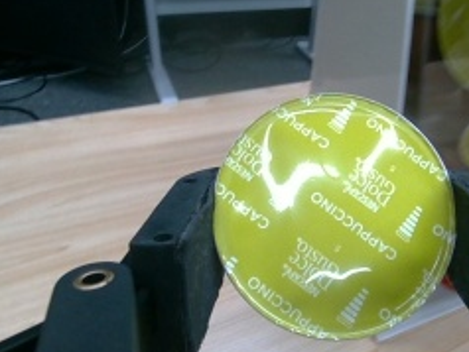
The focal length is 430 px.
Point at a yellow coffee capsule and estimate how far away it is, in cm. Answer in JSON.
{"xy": [334, 211], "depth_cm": 8.7}
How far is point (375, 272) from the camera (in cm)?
8.6
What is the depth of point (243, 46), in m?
2.021
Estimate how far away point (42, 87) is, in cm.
160.8
